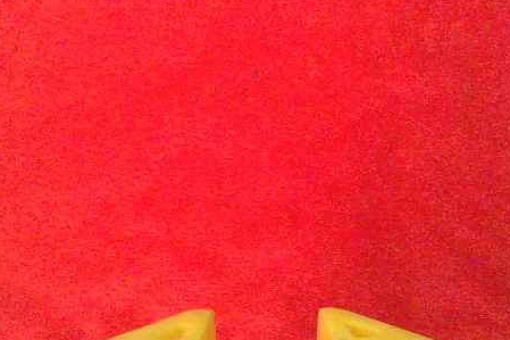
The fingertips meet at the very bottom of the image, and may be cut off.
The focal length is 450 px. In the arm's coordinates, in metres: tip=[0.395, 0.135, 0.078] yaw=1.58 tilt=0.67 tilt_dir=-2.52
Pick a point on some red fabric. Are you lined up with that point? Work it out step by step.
Red fabric: at (264, 112)
Spot straight below the gripper: (339, 282)
Gap right in the image ≈ -0.026 m
Gap up in the image ≈ 0.058 m
Image right, in the arm's axes = (cos(yaw), sin(yaw)) = (cos(1.58), sin(1.58)) = (-0.009, 1.000)
Image up, in the arm's axes = (-sin(yaw), cos(yaw)) = (-1.000, -0.009)
Move = gap right × image right + gap up × image up = -0.026 × (-0.009, 1.000) + 0.058 × (-1.000, -0.009) = (-0.058, -0.027) m
Target = tip + move = (0.395, 0.135) + (-0.058, -0.027) = (0.337, 0.108) m
Length of the move = √((-0.058)² + (-0.027)²) = 0.064 m
Lined up (within 0.02 m)? 0.064 ≥ 0.02, so no
